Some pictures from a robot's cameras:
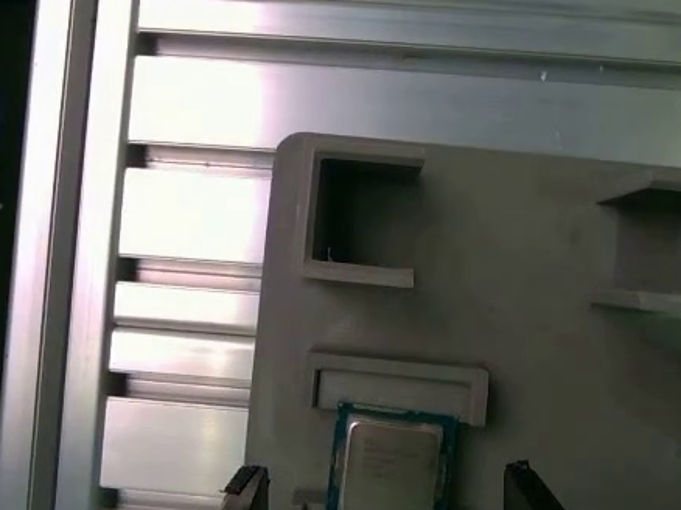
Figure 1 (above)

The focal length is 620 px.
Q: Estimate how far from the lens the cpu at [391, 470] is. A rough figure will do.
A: Approximately 19 centimeters.
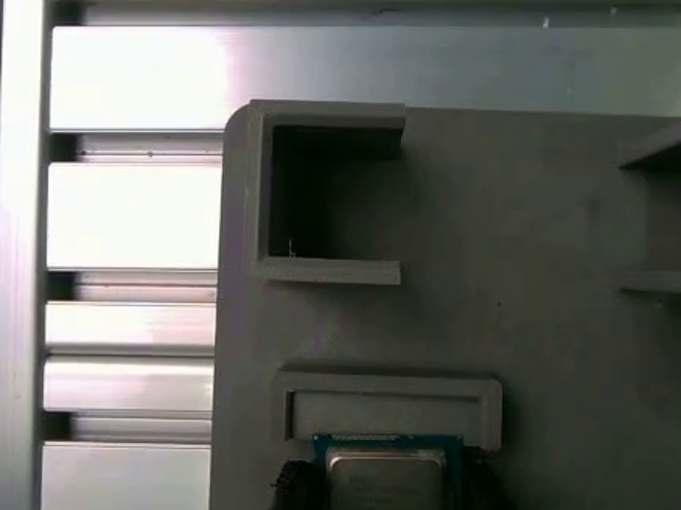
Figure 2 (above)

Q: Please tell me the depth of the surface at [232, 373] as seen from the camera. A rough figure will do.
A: Approximately 17 centimeters.
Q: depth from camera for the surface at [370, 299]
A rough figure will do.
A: Approximately 17 centimeters.
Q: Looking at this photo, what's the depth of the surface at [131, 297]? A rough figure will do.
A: Approximately 18 centimeters.
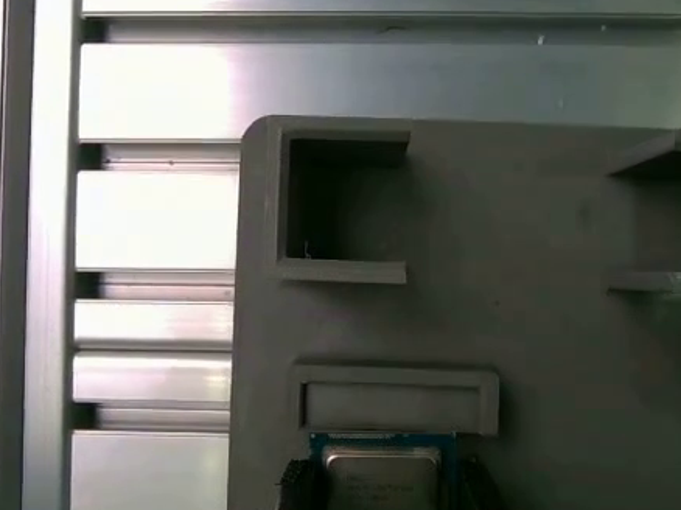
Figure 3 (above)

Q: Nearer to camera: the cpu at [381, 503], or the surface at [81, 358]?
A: The cpu at [381, 503].
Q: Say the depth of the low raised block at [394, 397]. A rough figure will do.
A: Approximately 17 centimeters.
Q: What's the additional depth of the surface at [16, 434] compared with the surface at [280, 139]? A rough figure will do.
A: Approximately 5 centimeters.
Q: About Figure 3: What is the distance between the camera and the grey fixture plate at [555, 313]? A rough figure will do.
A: Approximately 18 centimeters.
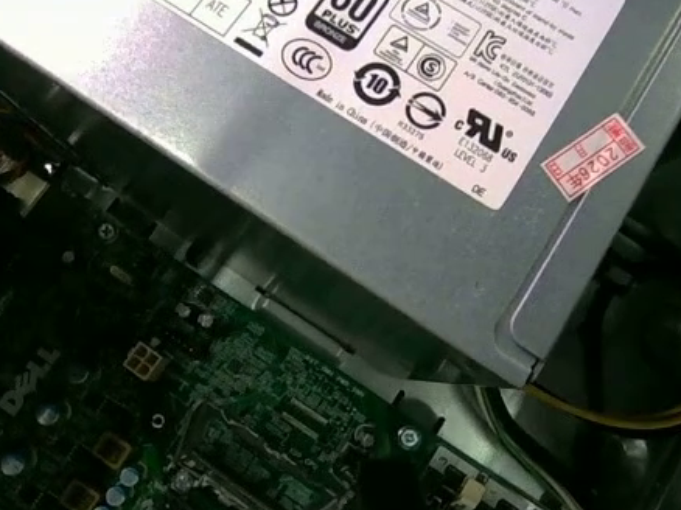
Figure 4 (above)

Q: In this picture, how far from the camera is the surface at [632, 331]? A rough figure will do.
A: Approximately 24 centimeters.
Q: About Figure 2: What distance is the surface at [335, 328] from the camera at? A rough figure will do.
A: Approximately 17 centimeters.
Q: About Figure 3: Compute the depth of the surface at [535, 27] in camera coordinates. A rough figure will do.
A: Approximately 19 centimeters.
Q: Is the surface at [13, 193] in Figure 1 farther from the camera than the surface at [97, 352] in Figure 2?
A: Yes.
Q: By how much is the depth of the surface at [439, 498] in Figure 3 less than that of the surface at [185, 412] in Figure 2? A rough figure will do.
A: 3 centimeters.
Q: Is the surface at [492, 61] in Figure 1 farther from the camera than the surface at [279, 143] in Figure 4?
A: Yes.
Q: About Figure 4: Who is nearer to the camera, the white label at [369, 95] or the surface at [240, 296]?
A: The white label at [369, 95].
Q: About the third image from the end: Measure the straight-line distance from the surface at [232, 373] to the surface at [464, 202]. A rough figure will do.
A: Approximately 8 centimeters.
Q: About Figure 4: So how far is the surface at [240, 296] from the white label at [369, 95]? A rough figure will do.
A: Approximately 15 centimeters.
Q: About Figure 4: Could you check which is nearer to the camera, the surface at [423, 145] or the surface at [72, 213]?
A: The surface at [423, 145].
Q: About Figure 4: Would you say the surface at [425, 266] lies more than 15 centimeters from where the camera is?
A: No.
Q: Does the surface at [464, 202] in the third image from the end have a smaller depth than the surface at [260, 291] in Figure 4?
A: Yes.
